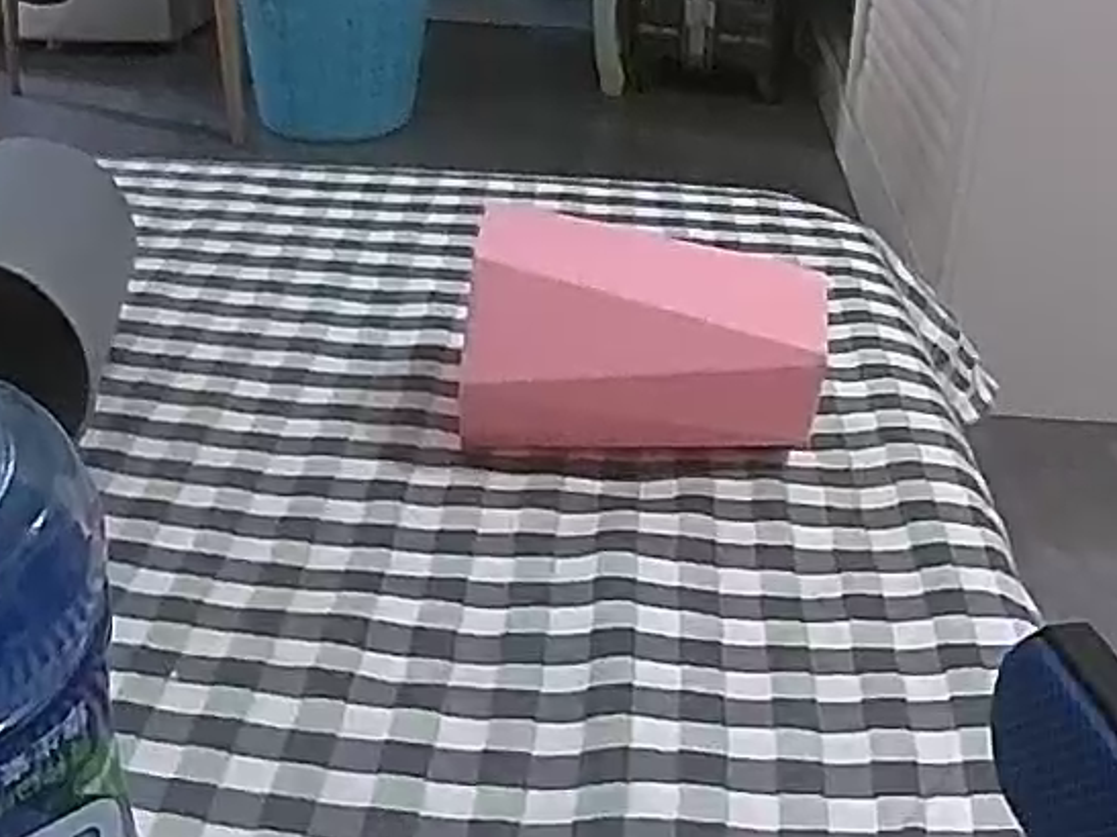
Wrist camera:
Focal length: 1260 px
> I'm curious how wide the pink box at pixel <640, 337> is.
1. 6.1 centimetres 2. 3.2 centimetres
1
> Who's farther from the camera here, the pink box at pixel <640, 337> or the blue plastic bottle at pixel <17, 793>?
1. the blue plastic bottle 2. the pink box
2
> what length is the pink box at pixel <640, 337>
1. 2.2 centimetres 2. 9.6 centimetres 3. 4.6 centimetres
2
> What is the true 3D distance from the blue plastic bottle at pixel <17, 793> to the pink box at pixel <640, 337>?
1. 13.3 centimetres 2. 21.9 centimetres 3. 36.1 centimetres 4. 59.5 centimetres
2
